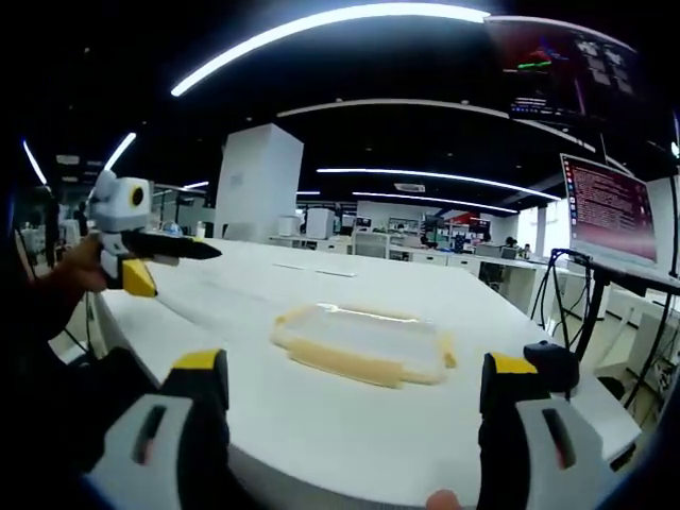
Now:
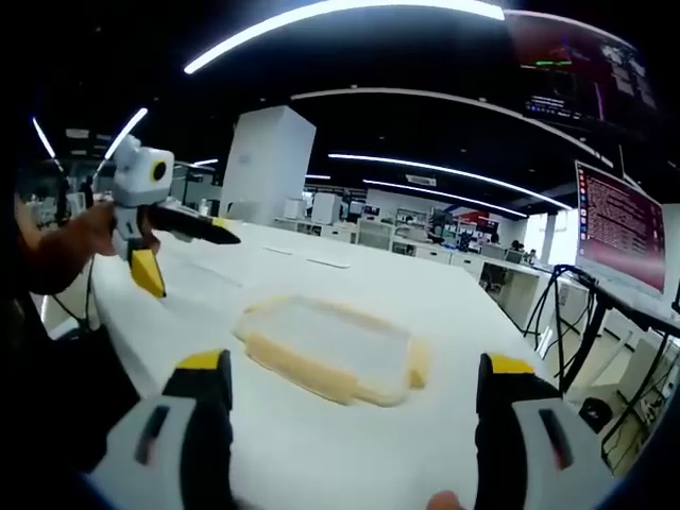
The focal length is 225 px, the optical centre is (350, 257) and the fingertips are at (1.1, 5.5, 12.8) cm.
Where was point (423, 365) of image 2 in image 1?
[453, 349]
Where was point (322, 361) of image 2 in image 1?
[365, 353]
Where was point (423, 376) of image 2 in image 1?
[455, 358]
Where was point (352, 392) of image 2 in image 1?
[399, 377]
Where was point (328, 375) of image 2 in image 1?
[372, 366]
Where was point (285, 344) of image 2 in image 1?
[324, 345]
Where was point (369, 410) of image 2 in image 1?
[417, 390]
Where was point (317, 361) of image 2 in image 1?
[361, 354]
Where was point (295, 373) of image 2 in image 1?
[340, 368]
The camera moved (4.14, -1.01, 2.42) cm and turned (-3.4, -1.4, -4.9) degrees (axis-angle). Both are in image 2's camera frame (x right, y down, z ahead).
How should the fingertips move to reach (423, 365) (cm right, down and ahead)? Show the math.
In image 1: (453, 349)
Lens distortion: too large to triangulate
Depth ≈ 22.1 cm
Right of the camera ≈ 8.1 cm
Down from the camera ≈ 12.0 cm
From the fingertips = (right, down, depth) − fingertips = (8.1, 12.0, 22.1) − (1.1, 5.5, 12.8) = (7.0, 6.5, 9.3) cm
Between the fingers? no
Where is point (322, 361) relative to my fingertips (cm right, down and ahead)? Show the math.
In image 1: (365, 353)
Lens distortion: too large to triangulate
Depth ≈ 18.9 cm
Right of the camera ≈ -2.6 cm
Down from the camera ≈ 9.5 cm
From the fingertips = (right, down, depth) − fingertips = (-2.6, 9.5, 18.9) − (1.1, 5.5, 12.8) = (-3.7, 4.0, 6.1) cm
Between the fingers? no
